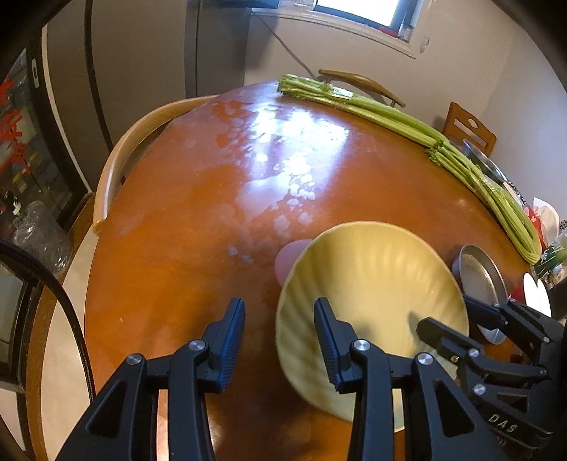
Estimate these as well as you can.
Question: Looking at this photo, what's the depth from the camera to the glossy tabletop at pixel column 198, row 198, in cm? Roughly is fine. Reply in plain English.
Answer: The glossy tabletop at pixel column 198, row 198 appears at a camera distance of 19 cm.

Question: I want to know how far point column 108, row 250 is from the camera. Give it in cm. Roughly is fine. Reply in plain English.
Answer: The depth of point column 108, row 250 is 15 cm.

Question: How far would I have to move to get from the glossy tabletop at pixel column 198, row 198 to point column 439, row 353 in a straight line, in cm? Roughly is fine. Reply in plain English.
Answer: The direct distance between the glossy tabletop at pixel column 198, row 198 and point column 439, row 353 works out to 23 cm.

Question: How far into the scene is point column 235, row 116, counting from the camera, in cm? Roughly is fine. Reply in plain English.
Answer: Point column 235, row 116 appears at a camera distance of 29 cm.

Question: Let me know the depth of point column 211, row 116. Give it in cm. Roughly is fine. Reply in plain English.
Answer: In this image, the depth of point column 211, row 116 is roughly 28 cm.

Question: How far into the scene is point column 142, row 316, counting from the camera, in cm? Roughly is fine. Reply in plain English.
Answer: Looking through the camera, point column 142, row 316 is about 13 cm away.

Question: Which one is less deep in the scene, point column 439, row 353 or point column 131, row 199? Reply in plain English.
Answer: Between point column 439, row 353 and point column 131, row 199, the one more in the foreground is point column 439, row 353.

